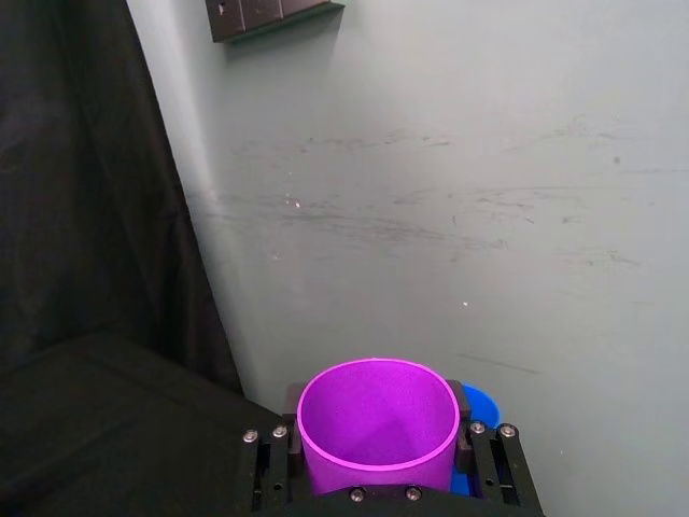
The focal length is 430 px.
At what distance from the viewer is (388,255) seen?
69.8 cm

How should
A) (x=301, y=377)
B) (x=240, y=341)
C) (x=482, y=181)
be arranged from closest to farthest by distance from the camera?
(x=482, y=181) < (x=301, y=377) < (x=240, y=341)

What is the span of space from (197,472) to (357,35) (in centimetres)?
59.1

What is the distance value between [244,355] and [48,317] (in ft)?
1.495

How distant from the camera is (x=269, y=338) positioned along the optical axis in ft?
3.226

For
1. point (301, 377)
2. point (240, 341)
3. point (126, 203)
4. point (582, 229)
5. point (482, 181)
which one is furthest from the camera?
point (240, 341)

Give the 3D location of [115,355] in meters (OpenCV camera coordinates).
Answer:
(-0.372, 0.158, 0.687)

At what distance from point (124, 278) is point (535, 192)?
2.386ft

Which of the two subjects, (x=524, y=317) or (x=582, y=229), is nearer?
(x=582, y=229)

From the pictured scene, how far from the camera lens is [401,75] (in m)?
0.584

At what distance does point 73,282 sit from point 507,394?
0.758 meters

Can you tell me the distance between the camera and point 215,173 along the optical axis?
0.904m

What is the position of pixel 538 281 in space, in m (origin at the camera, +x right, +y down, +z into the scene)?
(0.259, 0.030, 0.561)

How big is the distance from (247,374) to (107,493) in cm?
68.9

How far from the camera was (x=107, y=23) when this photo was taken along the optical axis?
0.744 metres

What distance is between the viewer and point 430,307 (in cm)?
68.0

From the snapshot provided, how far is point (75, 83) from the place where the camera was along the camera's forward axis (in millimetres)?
720

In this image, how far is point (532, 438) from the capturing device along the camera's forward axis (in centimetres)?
64.7

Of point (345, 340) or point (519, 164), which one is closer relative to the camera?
point (519, 164)

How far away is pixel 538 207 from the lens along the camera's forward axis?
53.1 cm

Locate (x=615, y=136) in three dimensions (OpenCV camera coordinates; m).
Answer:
(0.297, -0.134, 0.459)

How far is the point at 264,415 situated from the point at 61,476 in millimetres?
217
